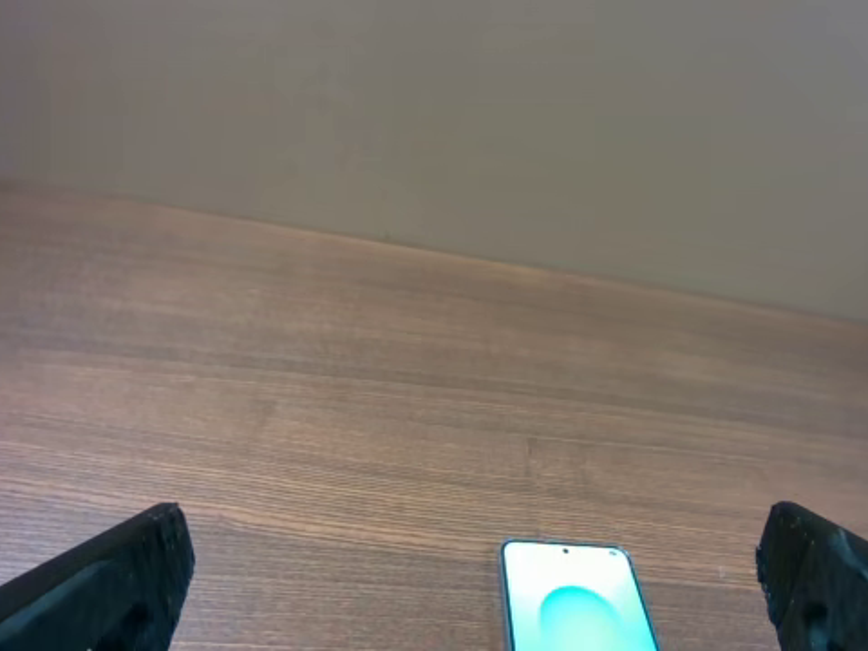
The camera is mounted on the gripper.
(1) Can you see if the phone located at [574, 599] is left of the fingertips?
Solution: No.
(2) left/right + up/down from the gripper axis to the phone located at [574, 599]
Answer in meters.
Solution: Right by 0.045 meters, down by 0.169 meters.
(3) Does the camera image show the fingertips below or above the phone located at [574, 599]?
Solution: Above.
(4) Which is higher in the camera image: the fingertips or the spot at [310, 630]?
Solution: The fingertips.
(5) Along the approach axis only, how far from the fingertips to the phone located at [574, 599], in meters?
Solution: 0.124 meters.
